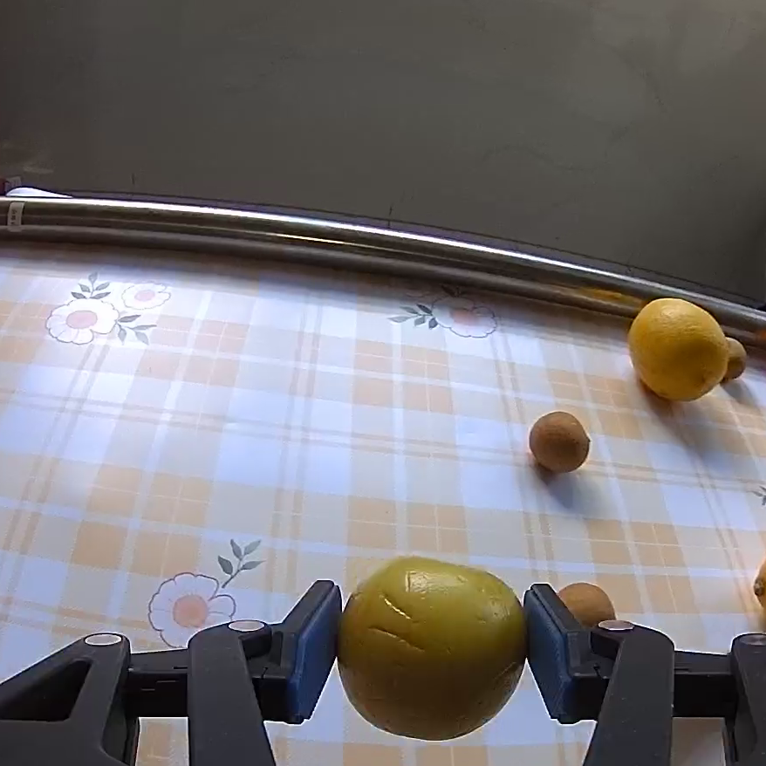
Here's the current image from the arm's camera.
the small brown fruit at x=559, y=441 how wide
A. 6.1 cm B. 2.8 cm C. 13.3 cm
B. 2.8 cm
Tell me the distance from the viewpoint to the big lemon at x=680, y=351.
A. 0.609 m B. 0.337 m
B. 0.337 m
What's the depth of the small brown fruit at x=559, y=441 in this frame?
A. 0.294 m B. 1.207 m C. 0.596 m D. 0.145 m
A. 0.294 m
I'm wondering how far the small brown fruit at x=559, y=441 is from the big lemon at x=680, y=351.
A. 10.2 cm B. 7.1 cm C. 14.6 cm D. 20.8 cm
A. 10.2 cm
